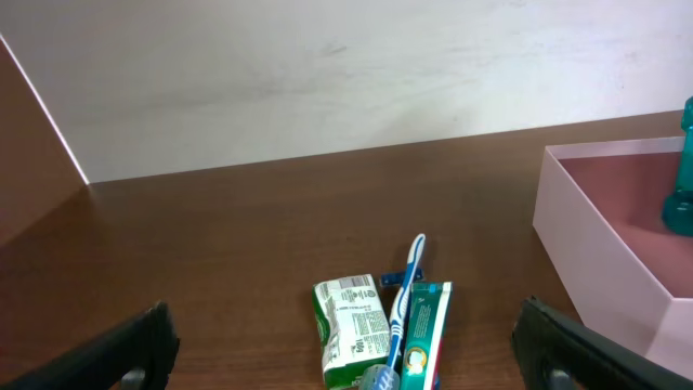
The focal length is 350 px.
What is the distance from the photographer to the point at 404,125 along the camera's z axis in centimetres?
60.1

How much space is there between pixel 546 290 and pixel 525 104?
0.381 metres

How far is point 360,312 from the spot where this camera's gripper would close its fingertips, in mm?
191

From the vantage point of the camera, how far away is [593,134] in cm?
54.5

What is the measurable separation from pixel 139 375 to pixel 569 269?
0.311m

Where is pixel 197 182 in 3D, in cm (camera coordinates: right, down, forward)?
(-25.9, -2.3, 60.4)

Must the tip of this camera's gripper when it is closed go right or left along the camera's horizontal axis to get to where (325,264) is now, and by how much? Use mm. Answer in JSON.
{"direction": "left", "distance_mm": 23}

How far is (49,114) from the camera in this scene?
0.604 m

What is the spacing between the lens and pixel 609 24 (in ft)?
1.690

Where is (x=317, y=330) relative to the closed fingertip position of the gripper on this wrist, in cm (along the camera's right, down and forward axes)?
(-2.5, 8.3, 20.8)

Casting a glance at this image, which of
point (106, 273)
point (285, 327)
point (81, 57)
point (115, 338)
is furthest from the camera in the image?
point (81, 57)

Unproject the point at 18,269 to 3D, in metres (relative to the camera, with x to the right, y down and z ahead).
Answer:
(-0.427, 0.095, 0.452)

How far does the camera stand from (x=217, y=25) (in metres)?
0.529

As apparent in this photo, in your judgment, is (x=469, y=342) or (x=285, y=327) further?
(x=285, y=327)

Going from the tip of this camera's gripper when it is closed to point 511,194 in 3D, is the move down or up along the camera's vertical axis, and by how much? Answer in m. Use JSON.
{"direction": "up", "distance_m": 0.035}

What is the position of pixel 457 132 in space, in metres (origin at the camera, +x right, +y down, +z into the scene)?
(0.189, -0.109, 0.606)

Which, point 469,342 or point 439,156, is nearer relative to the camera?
point 469,342

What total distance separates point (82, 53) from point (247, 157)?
0.299 meters

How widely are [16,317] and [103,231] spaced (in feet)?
0.510

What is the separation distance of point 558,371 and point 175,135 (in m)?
0.662

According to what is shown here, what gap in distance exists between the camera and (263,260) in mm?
397

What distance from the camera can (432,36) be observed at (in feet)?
1.739

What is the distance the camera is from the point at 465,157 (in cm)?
54.1

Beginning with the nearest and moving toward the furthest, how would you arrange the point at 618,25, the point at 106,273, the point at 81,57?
the point at 106,273
the point at 618,25
the point at 81,57

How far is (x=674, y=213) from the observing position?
1.038ft

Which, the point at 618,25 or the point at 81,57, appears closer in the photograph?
the point at 618,25

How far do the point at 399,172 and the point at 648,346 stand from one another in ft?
1.206
